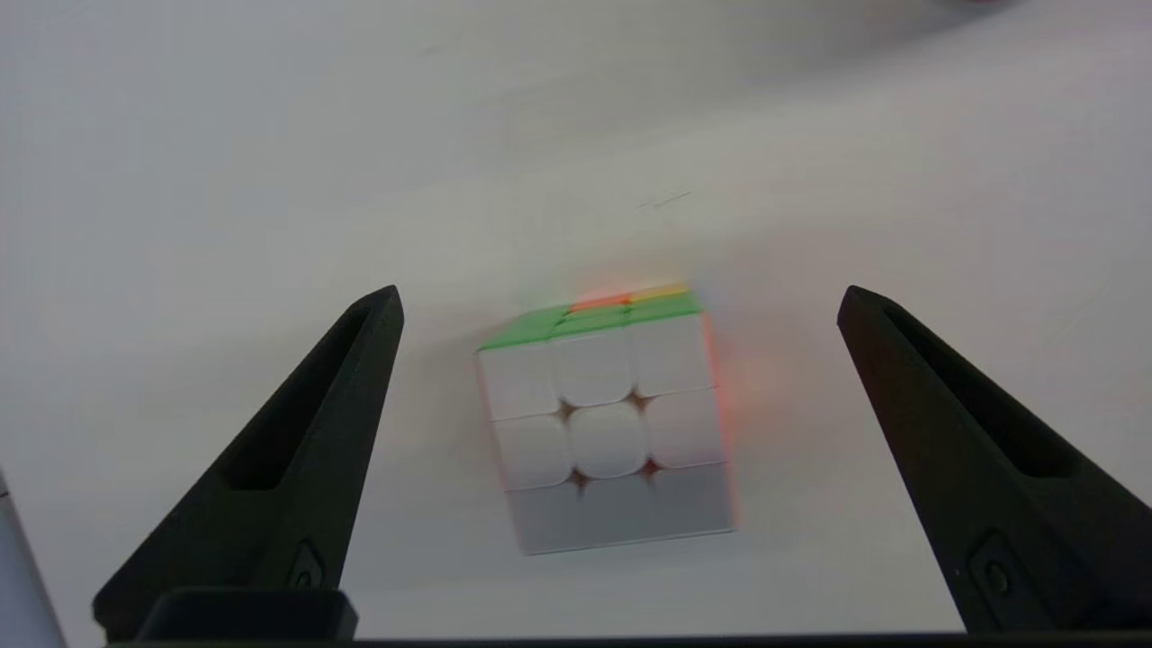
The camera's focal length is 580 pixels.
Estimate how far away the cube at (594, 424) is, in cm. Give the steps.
Physical span ≈ 5.4 cm
Endpoints: (495, 440), (716, 405)
Apparent span = √((716 - 495)² + (440 - 405)²) = 224 px
Distance = focal length · physical span / apparent span = 580 · 5.4 / 224 = 14.0 cm
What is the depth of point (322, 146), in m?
0.192
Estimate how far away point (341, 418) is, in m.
0.089
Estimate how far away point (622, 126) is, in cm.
18.1
